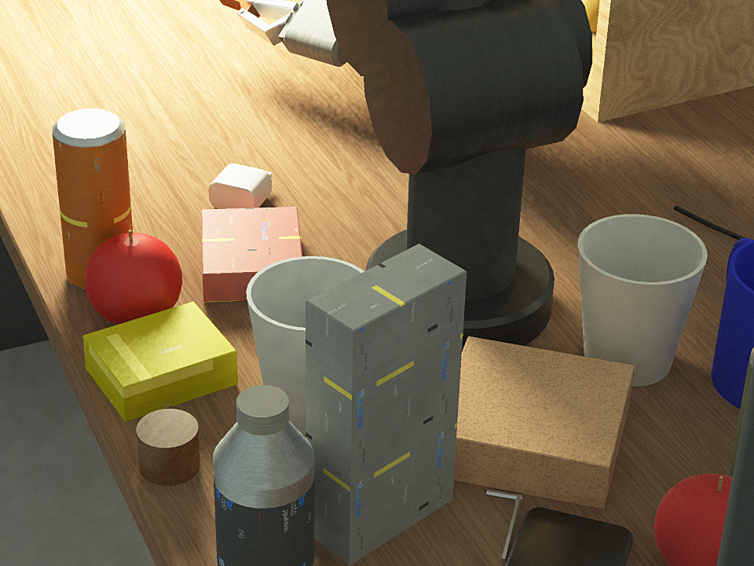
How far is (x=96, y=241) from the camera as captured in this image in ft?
4.14

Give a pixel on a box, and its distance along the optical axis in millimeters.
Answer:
[383,398], 999 millimeters

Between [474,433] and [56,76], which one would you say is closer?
[474,433]

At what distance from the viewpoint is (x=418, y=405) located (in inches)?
40.46

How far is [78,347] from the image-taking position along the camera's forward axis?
1.23 m

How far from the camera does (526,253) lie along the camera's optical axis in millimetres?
1285

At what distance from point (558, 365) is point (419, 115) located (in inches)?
7.78

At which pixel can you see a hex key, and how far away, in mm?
[512,520], 1085 mm

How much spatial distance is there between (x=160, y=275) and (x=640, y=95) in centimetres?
53.2

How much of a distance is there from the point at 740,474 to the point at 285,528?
0.38m

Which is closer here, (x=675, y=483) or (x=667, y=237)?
(x=675, y=483)

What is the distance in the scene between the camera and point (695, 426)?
117.3 centimetres

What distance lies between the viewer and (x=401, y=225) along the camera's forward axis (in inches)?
54.33

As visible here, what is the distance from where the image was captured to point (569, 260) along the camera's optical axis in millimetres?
1342

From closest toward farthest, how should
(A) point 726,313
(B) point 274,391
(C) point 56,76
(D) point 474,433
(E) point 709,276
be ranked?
(B) point 274,391, (D) point 474,433, (A) point 726,313, (E) point 709,276, (C) point 56,76

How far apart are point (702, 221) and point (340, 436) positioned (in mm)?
504

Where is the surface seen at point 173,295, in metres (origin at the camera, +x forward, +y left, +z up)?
(1.236, 0.148, -0.009)

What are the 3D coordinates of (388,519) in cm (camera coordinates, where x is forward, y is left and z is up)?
(105.9, -0.7, -14.8)

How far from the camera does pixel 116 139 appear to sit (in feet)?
4.02
